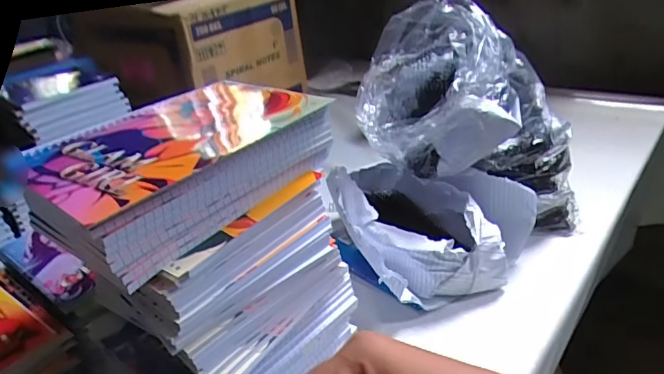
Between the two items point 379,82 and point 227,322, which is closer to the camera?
point 227,322

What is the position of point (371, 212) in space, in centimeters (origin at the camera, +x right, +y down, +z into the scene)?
(4.9, 3.1, 59.2)

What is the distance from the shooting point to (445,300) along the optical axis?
550 mm

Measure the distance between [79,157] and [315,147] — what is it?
171 millimetres

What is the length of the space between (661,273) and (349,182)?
3.151ft

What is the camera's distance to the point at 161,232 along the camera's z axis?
0.298 m

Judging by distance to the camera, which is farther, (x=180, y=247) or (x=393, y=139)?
(x=393, y=139)

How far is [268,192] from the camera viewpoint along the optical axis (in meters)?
0.364

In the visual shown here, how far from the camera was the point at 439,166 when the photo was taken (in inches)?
23.15

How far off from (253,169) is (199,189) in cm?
4.5

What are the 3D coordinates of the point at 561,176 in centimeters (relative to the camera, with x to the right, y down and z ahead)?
(29.6, -1.3, 61.6)

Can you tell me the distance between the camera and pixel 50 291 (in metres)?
0.490

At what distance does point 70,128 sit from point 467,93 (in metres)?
0.598

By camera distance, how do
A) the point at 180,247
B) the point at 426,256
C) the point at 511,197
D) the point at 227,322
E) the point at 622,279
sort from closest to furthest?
the point at 180,247
the point at 227,322
the point at 426,256
the point at 511,197
the point at 622,279

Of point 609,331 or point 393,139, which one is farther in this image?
point 609,331

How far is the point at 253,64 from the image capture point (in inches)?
41.83

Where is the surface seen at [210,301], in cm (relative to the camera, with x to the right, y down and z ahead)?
(-8.4, 7.9, 32.8)

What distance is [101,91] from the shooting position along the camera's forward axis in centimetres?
77.1

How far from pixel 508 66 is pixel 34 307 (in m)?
0.579

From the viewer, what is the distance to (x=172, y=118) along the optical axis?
1.244 ft

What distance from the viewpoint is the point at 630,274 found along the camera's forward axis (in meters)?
1.189

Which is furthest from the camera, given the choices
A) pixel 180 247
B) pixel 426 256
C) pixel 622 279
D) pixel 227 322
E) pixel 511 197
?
pixel 622 279

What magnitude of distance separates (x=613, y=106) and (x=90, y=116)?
95.9 centimetres
